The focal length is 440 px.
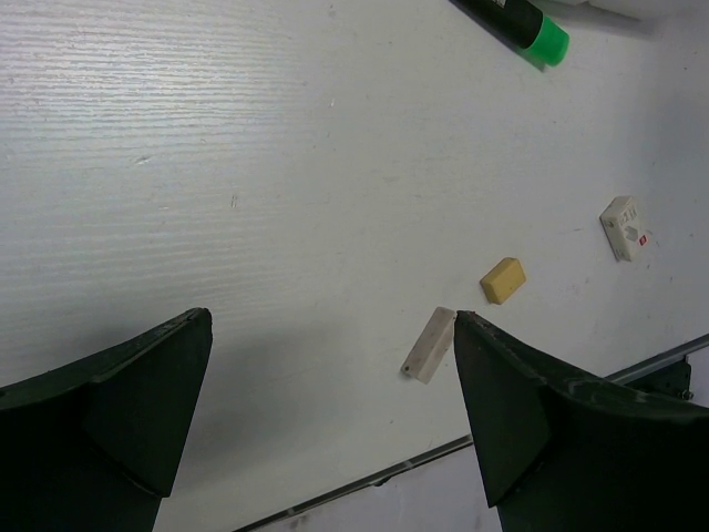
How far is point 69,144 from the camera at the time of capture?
0.652ft

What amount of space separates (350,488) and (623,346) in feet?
1.061

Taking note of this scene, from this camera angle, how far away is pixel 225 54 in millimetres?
224

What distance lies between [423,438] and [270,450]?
0.405ft

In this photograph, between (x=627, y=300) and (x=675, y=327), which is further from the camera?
(x=675, y=327)

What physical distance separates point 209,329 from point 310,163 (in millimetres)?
136

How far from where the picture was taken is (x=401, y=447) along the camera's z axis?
0.323 meters

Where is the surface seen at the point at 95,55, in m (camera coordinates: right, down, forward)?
(-0.115, -0.099, 0.198)

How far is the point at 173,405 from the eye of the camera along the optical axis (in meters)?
0.118

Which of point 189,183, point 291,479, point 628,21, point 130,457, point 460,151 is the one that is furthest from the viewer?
point 628,21

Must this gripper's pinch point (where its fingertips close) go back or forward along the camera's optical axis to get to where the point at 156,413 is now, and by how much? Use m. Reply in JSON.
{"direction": "back", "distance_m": 0.041}

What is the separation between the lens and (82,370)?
0.295ft

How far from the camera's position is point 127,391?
0.310ft

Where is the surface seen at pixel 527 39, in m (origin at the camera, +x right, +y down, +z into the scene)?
(0.128, -0.162, 0.303)

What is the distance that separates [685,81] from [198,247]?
48.7 centimetres

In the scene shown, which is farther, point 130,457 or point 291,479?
point 291,479

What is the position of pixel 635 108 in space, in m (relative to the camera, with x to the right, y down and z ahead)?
(0.265, -0.148, 0.393)

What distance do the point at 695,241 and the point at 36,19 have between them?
60.6 cm

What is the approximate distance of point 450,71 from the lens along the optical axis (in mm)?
292

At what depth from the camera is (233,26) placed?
0.224m

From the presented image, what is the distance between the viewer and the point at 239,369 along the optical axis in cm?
25.4

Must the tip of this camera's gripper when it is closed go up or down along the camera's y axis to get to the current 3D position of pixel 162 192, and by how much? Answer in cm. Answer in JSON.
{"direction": "up", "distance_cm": 5.6}

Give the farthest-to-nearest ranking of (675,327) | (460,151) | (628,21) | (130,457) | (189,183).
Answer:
1. (675,327)
2. (628,21)
3. (460,151)
4. (189,183)
5. (130,457)

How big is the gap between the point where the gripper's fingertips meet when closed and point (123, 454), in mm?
75

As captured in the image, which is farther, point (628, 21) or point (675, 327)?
point (675, 327)

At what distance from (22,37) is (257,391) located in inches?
8.18

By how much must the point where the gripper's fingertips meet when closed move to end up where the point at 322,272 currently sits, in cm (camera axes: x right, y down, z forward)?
(-0.9, -1.6, 12.0)
